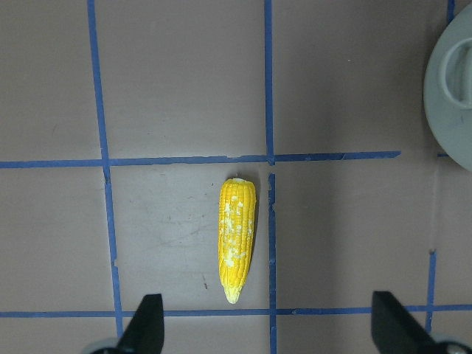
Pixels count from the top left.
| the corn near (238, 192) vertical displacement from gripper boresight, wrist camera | 8 mm up |
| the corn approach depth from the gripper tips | 291 mm |
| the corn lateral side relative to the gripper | Left |
